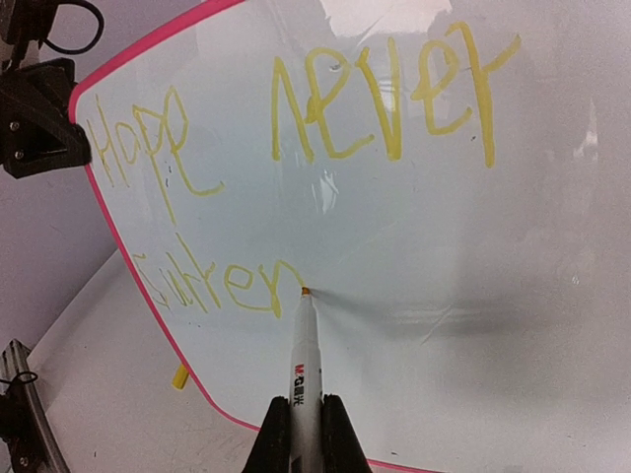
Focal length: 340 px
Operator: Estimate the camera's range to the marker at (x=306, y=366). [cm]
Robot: The depth is 11.0 cm.
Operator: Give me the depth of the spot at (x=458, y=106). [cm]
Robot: I'd say 8.8 cm.
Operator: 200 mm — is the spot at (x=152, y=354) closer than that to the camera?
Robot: no
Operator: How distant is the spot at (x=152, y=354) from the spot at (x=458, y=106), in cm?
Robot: They're about 42.1 cm apart.
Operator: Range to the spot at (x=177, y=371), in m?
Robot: 0.344 m from the camera.
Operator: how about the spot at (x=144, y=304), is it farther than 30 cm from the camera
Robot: yes
